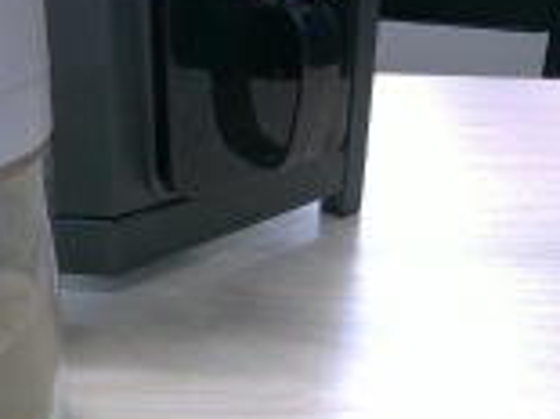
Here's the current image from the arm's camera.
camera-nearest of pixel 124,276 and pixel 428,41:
pixel 124,276
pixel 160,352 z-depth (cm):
22
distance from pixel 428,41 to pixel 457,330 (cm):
134
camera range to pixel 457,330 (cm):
24
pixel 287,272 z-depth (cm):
27
